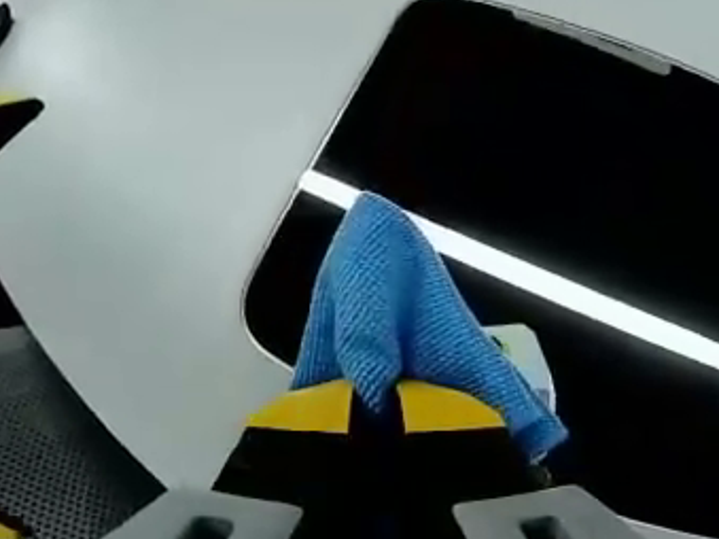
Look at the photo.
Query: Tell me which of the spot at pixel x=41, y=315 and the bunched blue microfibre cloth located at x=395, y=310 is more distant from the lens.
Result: the spot at pixel x=41, y=315
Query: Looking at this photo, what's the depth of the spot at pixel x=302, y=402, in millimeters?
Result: around 96 mm
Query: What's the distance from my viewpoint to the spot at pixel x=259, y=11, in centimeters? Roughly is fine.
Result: around 19 cm
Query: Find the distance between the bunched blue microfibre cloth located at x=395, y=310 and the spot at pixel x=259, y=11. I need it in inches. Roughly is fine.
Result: around 7 in
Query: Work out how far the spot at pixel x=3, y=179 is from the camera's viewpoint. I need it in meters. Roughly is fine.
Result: around 0.23 m
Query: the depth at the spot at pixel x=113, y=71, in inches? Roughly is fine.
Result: around 9 in
